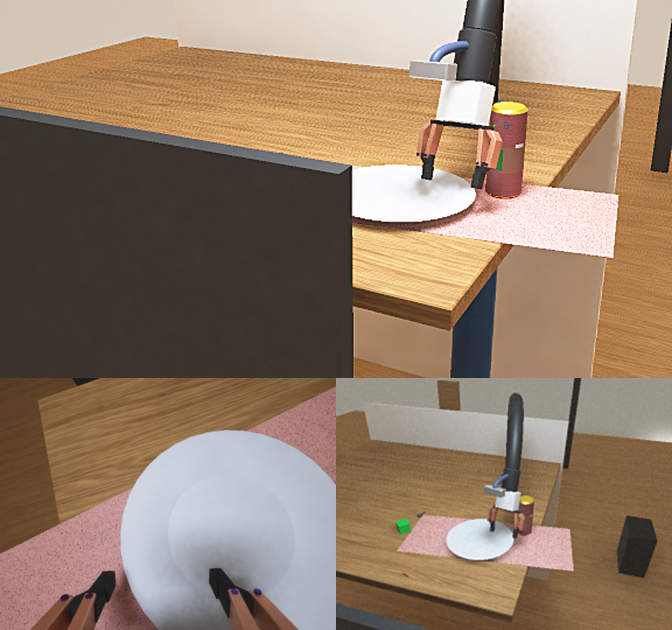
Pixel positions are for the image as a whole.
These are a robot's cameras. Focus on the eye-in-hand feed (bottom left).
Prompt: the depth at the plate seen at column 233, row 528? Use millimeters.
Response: approx. 175 millimeters

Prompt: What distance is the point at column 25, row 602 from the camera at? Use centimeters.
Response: approx. 17.9 centimeters

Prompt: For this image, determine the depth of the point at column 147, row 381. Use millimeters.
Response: approx. 230 millimeters

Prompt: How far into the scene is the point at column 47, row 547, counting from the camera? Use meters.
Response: approx. 0.190 meters

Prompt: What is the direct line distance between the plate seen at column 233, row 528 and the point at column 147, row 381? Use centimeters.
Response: approx. 22.2 centimeters

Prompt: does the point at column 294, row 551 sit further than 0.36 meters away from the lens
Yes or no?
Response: no

